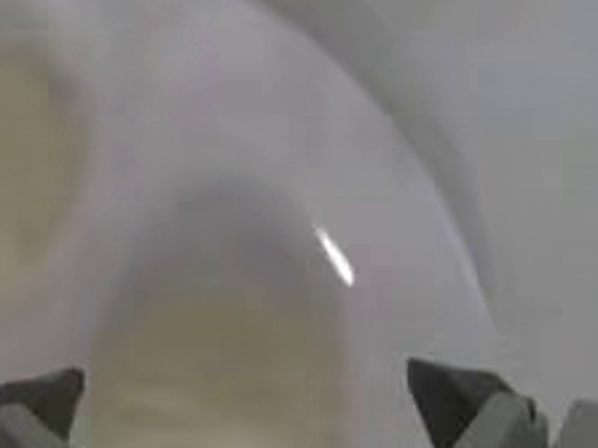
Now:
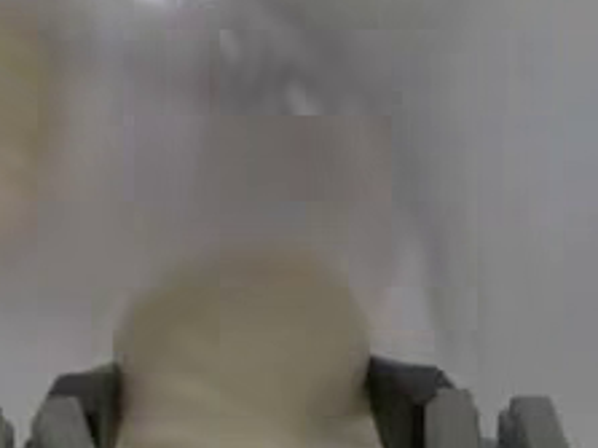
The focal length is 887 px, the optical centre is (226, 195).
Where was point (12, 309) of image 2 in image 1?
[65, 339]
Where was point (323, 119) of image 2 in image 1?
[329, 100]
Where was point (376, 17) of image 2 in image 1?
[355, 3]
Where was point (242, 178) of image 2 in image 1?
[263, 171]
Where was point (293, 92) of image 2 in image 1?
[296, 79]
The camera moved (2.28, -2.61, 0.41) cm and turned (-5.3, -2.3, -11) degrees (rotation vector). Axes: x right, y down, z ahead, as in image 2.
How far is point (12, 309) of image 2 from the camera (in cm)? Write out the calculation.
Match in image 1: (65, 339)
Lens distortion: small
With the camera's turn undone = (65, 339) rotated by (5.3, 2.3, 11) degrees = (86, 226)
Parallax in y = 226 - 309 = -83 px
Pixels from centre = 226 - 195 = 31 px
Depth = (focal length × move down - pixels from centre × move ahead) / parallax = (887 × (-2.61) - 31 × 0.41) / (-83) = (-2315.07 - 12.71) / (-83) = -2327.78 / (-83) = 28.0 cm
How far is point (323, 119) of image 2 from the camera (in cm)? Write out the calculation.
Match in image 1: (329, 100)
Lens distortion: small
With the camera's turn undone = (329, 100) rotated by (5.3, 2.3, 11) degrees = (391, 41)
Parallax in y = 41 - 119 = -78 px
Pixels from centre = 41 - 195 = -154 px
Depth = (focal length × move down - pixels from centre × move ahead) / parallax = (887 × (-2.61) - (-154) × 0.41) / (-78) = (-2315.07 - (-63.14)) / (-78) = -2251.93 / (-78) = 28.9 cm
